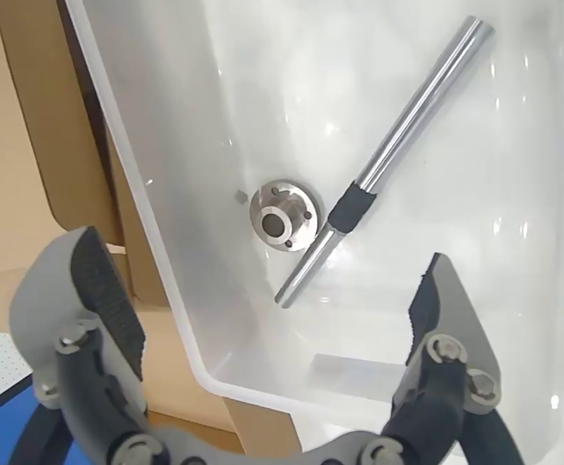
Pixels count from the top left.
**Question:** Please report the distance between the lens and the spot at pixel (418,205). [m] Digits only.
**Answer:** 0.220

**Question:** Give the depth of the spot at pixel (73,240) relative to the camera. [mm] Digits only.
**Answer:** 95

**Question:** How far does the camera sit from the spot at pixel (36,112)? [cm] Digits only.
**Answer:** 17.2

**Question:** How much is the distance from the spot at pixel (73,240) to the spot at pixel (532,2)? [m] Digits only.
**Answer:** 0.223

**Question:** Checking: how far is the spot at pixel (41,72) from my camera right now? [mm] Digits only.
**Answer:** 175

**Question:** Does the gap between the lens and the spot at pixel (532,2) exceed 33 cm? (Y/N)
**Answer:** N

